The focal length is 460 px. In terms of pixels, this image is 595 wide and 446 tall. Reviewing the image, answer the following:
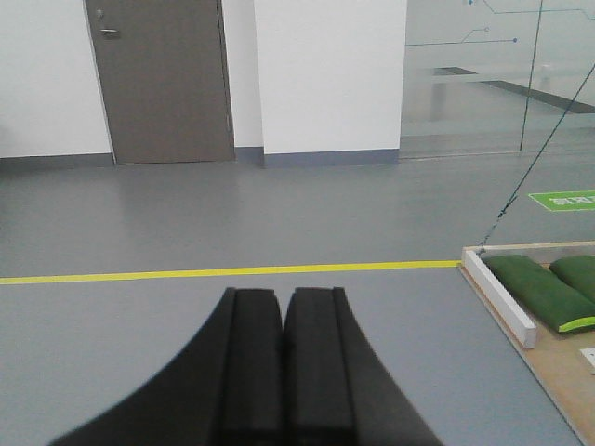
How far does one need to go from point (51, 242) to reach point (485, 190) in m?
2.365

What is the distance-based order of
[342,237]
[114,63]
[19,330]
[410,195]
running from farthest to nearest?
[114,63], [410,195], [342,237], [19,330]

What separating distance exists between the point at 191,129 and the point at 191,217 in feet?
3.685

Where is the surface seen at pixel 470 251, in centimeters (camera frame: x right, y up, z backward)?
(73.1, -19.6, -183.2)

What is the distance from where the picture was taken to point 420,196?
2.644 metres

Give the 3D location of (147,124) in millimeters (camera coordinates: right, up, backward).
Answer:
(-1029, 577, -3421)

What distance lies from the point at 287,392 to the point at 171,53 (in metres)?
3.423

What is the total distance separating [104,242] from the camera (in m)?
2.294

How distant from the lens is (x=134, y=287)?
1.872m

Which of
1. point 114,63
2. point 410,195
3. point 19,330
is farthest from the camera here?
point 114,63

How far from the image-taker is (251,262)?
6.628 ft

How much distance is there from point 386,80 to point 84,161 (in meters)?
2.301

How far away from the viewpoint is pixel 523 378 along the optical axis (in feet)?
4.300

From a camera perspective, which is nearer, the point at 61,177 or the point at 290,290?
the point at 290,290

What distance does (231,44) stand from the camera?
3224 mm

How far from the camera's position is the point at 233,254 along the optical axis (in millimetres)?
2106

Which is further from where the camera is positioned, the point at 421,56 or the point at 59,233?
the point at 421,56

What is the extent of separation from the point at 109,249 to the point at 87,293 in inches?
15.38

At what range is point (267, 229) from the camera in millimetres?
2341

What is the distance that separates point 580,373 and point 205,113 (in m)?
2.774

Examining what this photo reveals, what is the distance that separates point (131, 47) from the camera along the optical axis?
322.5cm

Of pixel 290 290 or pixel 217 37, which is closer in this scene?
pixel 290 290

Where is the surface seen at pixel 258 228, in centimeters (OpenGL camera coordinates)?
(-14.0, -13.4, -234.7)
